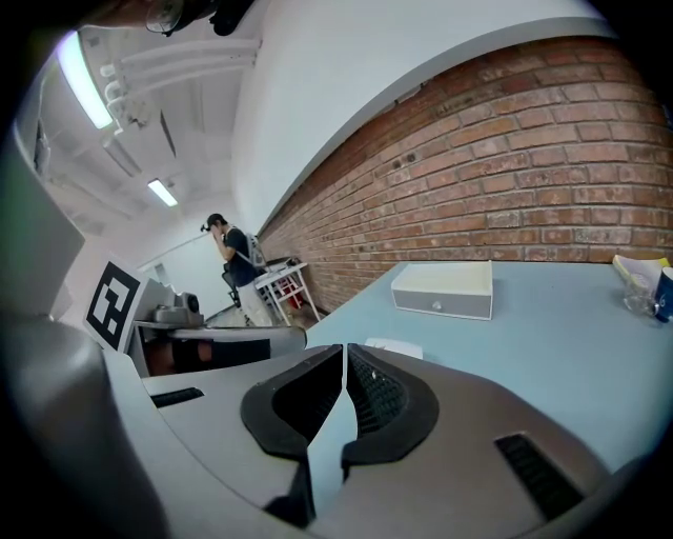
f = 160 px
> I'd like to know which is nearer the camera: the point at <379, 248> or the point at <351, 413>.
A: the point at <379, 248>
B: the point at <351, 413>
B: the point at <351, 413>
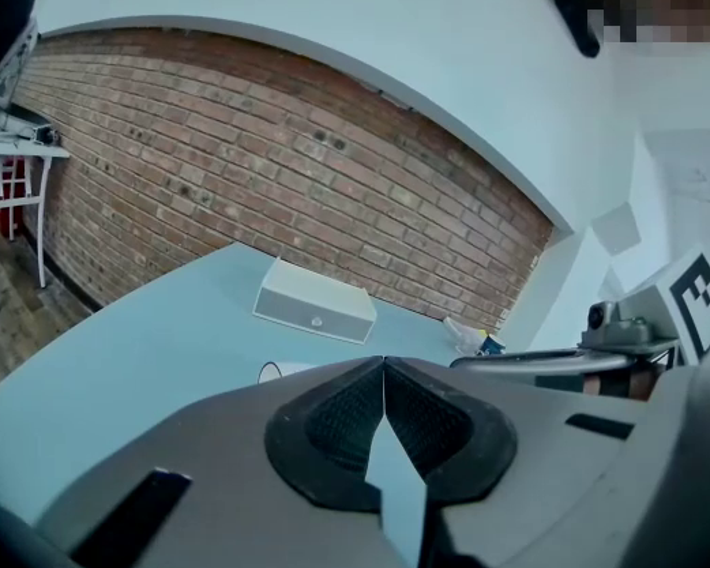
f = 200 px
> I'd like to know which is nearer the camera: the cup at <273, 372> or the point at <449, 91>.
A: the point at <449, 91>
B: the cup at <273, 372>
B: the cup at <273, 372>
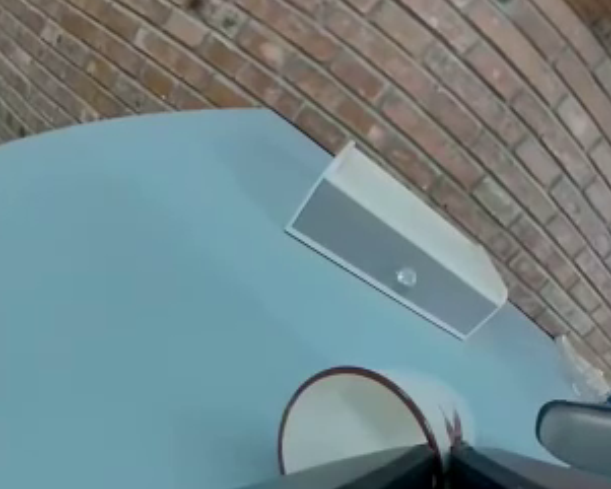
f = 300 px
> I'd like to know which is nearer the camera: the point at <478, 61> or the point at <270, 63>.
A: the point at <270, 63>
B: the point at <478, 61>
B: the point at <478, 61>
